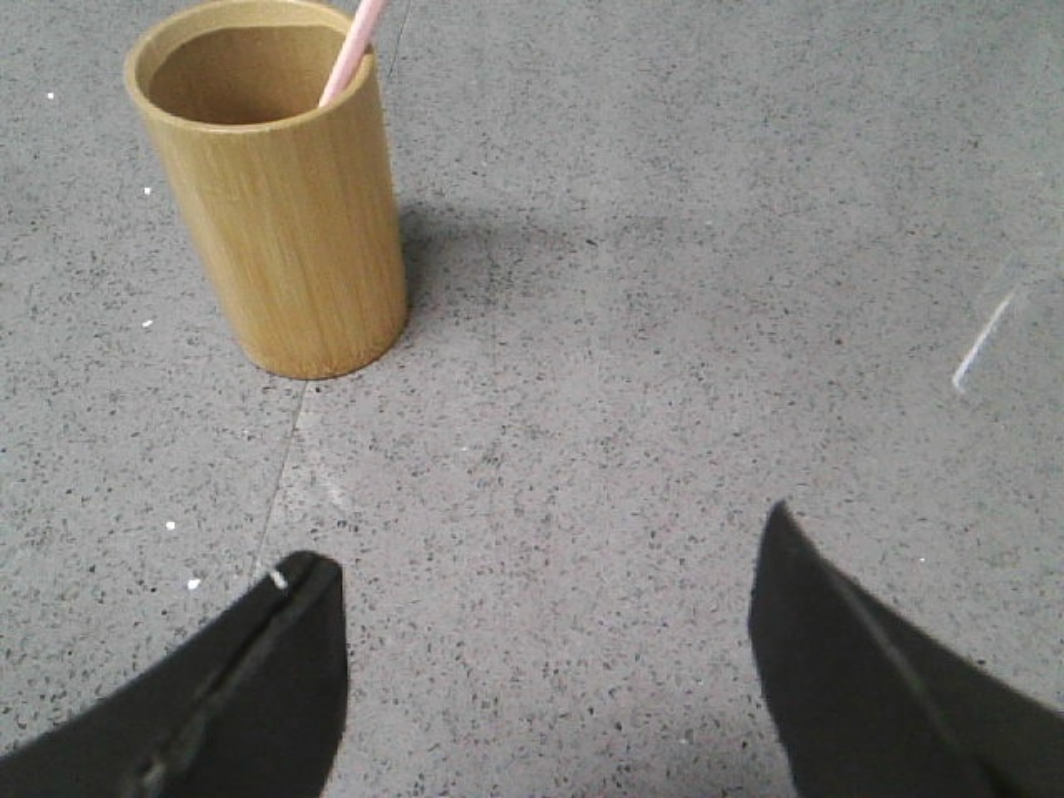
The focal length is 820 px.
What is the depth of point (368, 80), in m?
0.275
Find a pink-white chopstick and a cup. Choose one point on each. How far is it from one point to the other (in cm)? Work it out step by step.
Pink-white chopstick: at (363, 34), depth: about 27.4 cm
Cup: at (278, 178), depth: about 26.9 cm
Difference in the image plane: about 5.6 cm
Depth difference = 27.4 - 26.9 = 0.5 cm
Straight-line distance = sqrt(difference in the image plane^2 + depth difference^2) = sqrt(5.6^2 + 0.5^2) = 5.6 cm
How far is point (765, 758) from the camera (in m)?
0.272
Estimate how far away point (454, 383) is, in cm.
36.0
